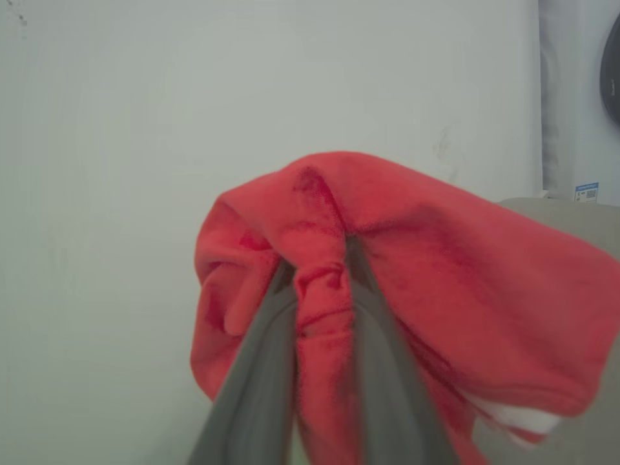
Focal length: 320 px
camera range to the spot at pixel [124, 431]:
47 cm
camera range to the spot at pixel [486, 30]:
67 cm
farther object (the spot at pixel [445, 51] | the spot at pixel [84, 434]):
the spot at pixel [445, 51]
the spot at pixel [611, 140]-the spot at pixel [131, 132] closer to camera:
the spot at pixel [131, 132]
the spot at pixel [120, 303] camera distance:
44 cm
